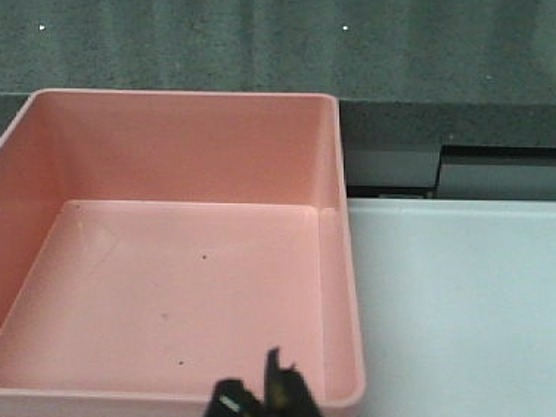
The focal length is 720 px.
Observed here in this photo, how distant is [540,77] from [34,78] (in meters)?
0.430

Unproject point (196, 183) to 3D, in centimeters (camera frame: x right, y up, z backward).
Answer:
(-6.9, 2.1, -61.1)

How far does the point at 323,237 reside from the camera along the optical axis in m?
0.540

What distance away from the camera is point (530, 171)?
0.636m

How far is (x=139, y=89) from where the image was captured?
607 mm

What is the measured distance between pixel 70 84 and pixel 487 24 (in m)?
0.414

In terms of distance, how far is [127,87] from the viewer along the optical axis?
60.7 centimetres

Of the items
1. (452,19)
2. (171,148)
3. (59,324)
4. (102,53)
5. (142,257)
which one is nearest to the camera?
(59,324)

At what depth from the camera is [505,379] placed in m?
0.464

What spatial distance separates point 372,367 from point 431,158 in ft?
0.750

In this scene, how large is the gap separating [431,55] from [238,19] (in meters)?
0.203

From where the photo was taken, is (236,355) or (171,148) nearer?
(236,355)

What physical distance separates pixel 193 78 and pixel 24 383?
0.296 m

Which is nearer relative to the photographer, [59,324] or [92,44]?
[59,324]

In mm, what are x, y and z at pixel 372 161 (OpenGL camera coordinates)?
(82, 41, -636)

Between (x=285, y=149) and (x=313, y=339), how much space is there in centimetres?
17.2

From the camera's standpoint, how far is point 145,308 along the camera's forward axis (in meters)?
0.507

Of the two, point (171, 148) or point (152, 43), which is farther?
point (152, 43)

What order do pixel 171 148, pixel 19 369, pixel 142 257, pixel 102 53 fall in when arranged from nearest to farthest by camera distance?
pixel 19 369, pixel 142 257, pixel 171 148, pixel 102 53

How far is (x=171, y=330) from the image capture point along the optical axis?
48.9 cm

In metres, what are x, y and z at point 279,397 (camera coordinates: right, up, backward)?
(0.000, -0.027, -0.103)

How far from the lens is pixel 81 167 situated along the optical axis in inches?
23.75

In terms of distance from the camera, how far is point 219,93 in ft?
1.864
